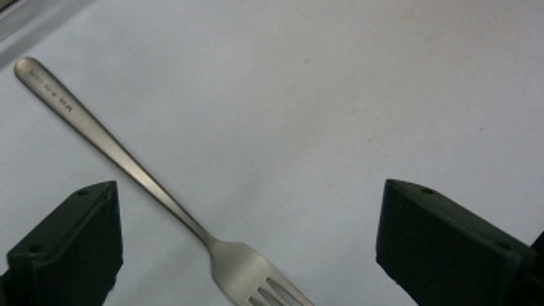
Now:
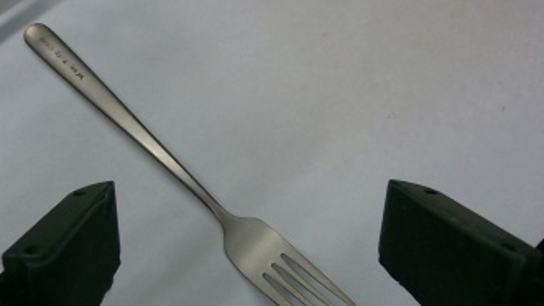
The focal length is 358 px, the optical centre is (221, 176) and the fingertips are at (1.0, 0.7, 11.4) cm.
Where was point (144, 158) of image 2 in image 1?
[132, 187]
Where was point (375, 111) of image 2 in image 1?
[357, 135]
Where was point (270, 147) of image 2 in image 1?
[254, 172]
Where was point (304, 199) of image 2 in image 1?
[289, 223]
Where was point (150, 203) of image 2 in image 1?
[139, 229]
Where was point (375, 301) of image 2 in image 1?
out of view
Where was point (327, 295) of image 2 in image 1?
out of view
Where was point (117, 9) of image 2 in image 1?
[104, 40]
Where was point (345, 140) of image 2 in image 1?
[328, 164]
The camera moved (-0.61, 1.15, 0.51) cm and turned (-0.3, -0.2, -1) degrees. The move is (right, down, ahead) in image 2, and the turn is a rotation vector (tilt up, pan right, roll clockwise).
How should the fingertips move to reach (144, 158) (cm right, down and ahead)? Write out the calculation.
In image 1: (132, 187)
Lens distortion: small
Without the rotation = (132, 187) rotated by (0.3, 0.2, 1) degrees = (133, 184)
Disparity in y = 184 - 158 = 26 px
Pixels from centre = 184 - 176 = 8 px
Depth = (focal length · move down - pixels from centre · move ahead) / disparity = (358 · 1.15 - 8 · 0.51) / 26 = (411.7 - 4.08) / 26 = 407.62 / 26 = 15.7 cm
Right of the camera = (x - centre x) · depth / focal length = (144 - 221) · 15.7 / 358 = -3.4 cm
Down from the camera = (y - centre y) · depth / focal length = (158 - 176) · 15.7 / 358 = -0.8 cm
From the fingertips = (right, down, depth) - fingertips = (-3.4, -0.8, 15.7) - (1.0, 0.7, 11.4) = (-4.4, -1.5, 4.3) cm
Between the fingers? no
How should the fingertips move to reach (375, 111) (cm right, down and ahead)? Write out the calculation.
In image 1: (357, 135)
Lens distortion: small
Without the rotation = (357, 135) rotated by (0.3, 0.2, 1) degrees = (359, 135)
Disparity in y = 135 - 111 = 24 px
Pixels from centre = 135 - 176 = -41 px
Depth = (focal length · move down - pixels from centre · move ahead) / disparity = (358 · 1.15 - (-41) · 0.51) / 24 = (411.7 - (-20.91)) / 24 = 432.61 / 24 = 18.0 cm
Right of the camera = (x - centre x) · depth / focal length = (375 - 221) · 18.0 / 358 = 7.7 cm
Down from the camera = (y - centre y) · depth / focal length = (111 - 176) · 18.0 / 358 = -3.3 cm
From the fingertips = (right, down, depth) - fingertips = (7.7, -3.3, 18.0) - (1.0, 0.7, 11.4) = (6.7, -4.0, 6.6) cm
Between the fingers? no
